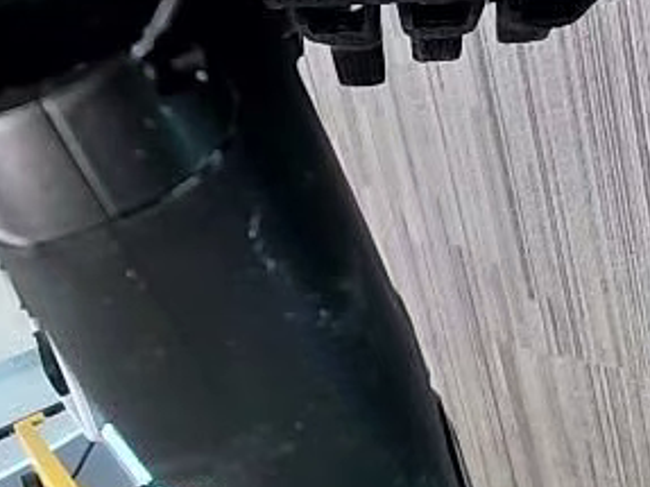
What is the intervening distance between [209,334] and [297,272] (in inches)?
0.44

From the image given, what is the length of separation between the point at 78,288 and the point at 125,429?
0.018 meters

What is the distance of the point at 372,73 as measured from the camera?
0.158 m

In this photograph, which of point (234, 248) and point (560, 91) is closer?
point (234, 248)

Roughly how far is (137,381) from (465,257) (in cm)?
95.6

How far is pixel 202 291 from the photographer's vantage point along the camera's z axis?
0.069 m

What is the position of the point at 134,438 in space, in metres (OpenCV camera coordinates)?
(-0.021, 0.021, 0.077)

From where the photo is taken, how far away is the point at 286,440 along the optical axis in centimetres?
7.8

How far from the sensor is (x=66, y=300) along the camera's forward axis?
69 mm

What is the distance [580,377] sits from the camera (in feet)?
2.878

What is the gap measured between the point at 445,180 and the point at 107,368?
0.948 meters

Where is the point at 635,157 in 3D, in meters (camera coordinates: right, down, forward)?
(0.333, -0.093, 0.715)

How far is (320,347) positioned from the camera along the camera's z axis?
0.077 meters

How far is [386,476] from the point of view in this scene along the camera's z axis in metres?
0.084

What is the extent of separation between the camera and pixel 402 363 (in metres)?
0.086

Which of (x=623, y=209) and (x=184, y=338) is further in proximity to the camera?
(x=623, y=209)

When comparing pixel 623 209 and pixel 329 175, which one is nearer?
pixel 329 175

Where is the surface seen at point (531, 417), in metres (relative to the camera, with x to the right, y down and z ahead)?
(0.300, 0.252, 0.979)

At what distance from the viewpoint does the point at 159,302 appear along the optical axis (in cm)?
6.8

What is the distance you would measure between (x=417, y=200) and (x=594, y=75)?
38.3cm

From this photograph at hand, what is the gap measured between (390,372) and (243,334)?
2.1 centimetres
